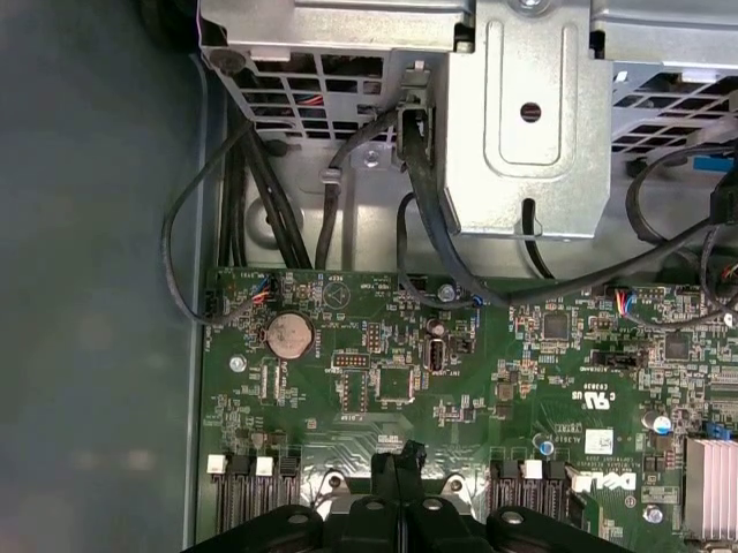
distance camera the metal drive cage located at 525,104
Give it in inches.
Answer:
5.2
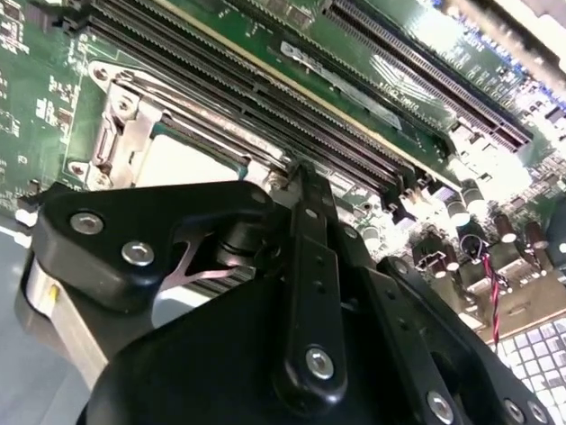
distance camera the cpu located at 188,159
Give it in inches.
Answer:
6.0
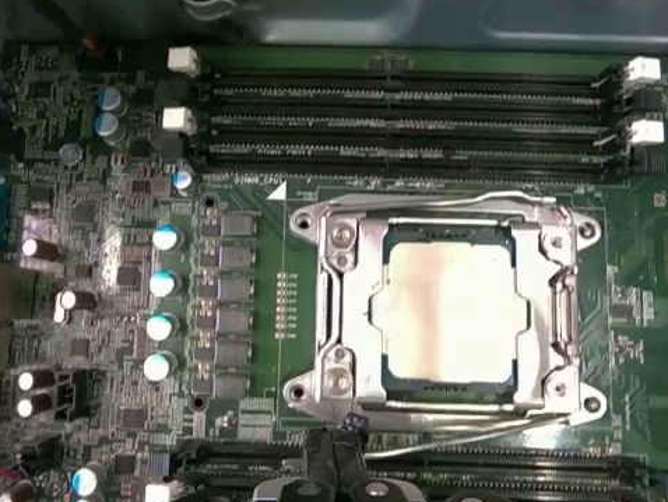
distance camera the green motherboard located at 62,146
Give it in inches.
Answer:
7.4
